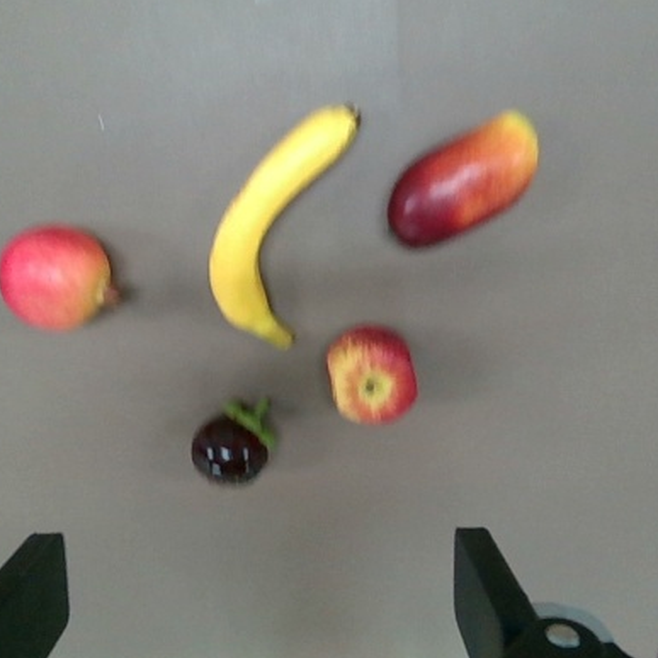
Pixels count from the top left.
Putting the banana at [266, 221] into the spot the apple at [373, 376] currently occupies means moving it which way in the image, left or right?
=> right
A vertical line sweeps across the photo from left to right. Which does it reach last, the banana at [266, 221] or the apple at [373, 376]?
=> the apple
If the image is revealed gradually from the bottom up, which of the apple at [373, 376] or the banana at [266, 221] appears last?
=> the banana
